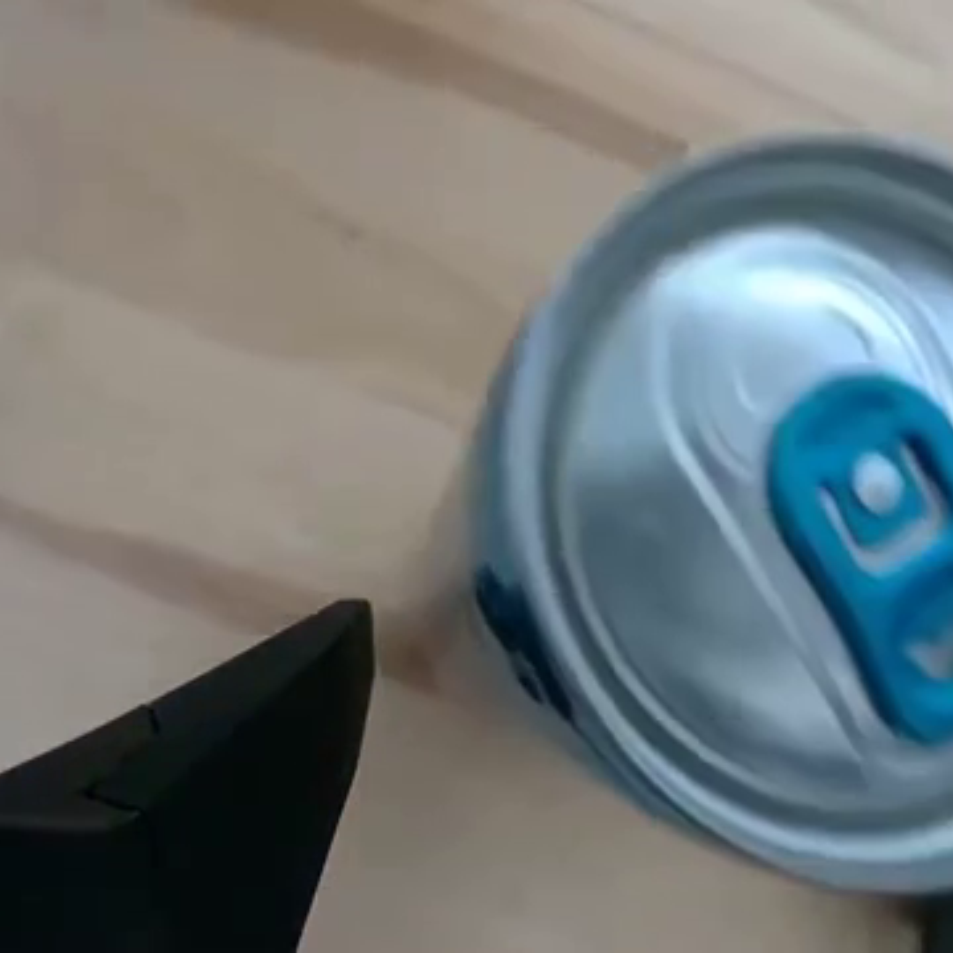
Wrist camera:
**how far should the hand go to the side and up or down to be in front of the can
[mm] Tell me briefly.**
9 mm to the right and 33 mm up to line up with the can.

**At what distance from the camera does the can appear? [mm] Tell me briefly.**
Roughly 59 mm.

